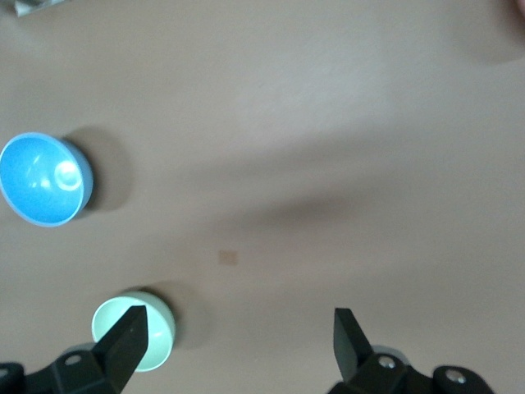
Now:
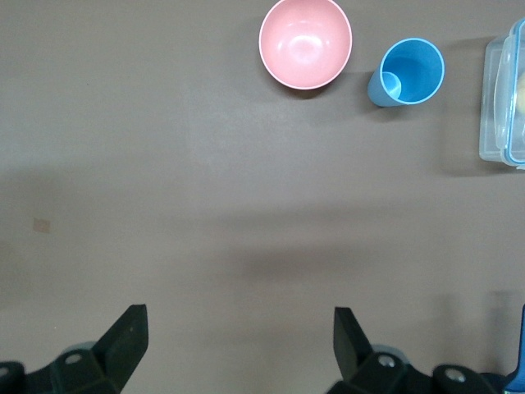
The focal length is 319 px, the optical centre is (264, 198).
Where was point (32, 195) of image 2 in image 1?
[213, 226]
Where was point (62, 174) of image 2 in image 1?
[245, 197]
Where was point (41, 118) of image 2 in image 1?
[212, 137]
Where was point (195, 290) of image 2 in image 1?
[417, 307]
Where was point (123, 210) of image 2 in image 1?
[322, 228]
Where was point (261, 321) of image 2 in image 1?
[503, 333]
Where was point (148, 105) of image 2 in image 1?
[343, 96]
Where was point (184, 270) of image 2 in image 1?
[403, 286]
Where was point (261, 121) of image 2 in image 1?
[499, 88]
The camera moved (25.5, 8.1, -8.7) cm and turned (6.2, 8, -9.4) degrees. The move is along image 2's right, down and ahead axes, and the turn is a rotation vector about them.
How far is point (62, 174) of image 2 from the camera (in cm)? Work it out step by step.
Same point in image 1: (245, 197)
Lens distortion: small
Without the rotation = (245, 197) rotated by (-6.2, -8, 9.4) degrees = (197, 225)
Parallax in x = 197 - 62 = 135 px
Pixels from centre = 197 - 264 = -67 px
Depth = (focal length * move right - pixels from centre * move ahead) / parallax = (319 * 25.5 - (-67) * (-8.7)) / 135 = (8134.5 - 582.9) / 135 = 7551.6 / 135 = 55.9 cm
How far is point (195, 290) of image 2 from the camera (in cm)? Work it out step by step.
Same point in image 1: (417, 307)
Lens distortion: small
Without the rotation = (417, 307) rotated by (-6.2, -8, 9.4) degrees = (349, 360)
Parallax in x = 349 - 195 = 154 px
Pixels from centre = 349 - 264 = 85 px
Depth = (focal length * move right - pixels from centre * move ahead) / parallax = (319 * 25.5 - 85 * (-8.7)) / 154 = (8134.5 - (-739.5)) / 154 = 8874 / 154 = 57.6 cm
